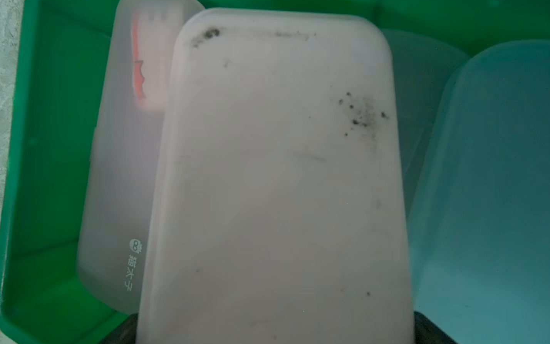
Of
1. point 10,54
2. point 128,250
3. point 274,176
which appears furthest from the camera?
point 10,54

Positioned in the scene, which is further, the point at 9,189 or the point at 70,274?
the point at 70,274

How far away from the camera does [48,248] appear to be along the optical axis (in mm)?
184

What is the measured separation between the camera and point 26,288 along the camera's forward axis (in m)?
0.178

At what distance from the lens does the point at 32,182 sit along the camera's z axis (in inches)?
6.47

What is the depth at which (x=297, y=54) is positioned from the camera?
3.49 inches

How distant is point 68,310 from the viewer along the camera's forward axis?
18.4 cm

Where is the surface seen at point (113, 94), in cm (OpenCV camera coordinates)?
(-11.6, -5.2, 18.4)

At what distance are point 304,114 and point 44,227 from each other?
8.03 inches

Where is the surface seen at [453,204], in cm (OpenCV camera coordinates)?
(9.8, 1.7, 14.6)

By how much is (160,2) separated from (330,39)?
0.449 ft

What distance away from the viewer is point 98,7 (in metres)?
0.171

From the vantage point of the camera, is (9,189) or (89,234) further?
(89,234)

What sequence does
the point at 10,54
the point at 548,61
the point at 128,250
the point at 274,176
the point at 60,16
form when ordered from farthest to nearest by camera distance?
the point at 10,54, the point at 128,250, the point at 60,16, the point at 548,61, the point at 274,176

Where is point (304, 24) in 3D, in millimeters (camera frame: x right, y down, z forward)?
(10, -48, 93)

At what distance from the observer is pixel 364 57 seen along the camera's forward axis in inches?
3.55

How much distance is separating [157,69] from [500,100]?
200 mm

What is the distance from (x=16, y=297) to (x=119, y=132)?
131 mm

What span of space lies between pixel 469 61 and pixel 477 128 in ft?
0.105

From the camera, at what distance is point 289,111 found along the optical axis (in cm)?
8.5

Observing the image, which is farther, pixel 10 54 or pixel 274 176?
pixel 10 54

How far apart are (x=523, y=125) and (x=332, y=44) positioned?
4.58 inches

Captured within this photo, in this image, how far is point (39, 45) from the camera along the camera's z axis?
0.150 m
